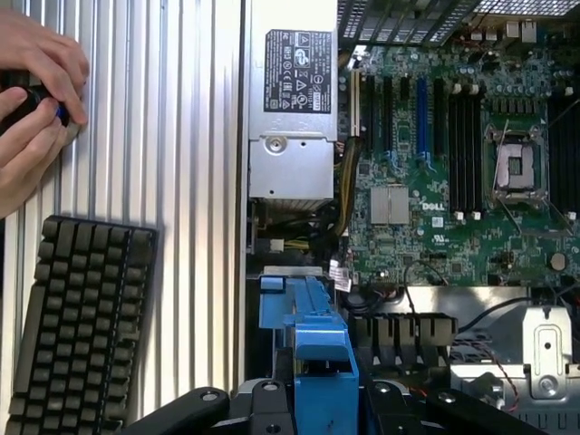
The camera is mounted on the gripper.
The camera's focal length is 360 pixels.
Measure how far the disk at <313, 336> and the black keyboard at <77, 327> are from each other.
a: 0.363m
b: 0.784m
-> a: 0.363m
Depth to the black keyboard at <77, 327>, please.
a: 0.186m
b: 0.378m
-> b: 0.378m
Relative to the camera, is the disk at <313, 336> nearer than pixel <556, 154>?
a: No
b: Yes
-> b: Yes
Given 0.2m, is pixel <578, 232> nearer the camera than that?
a: Yes
b: No
-> b: No
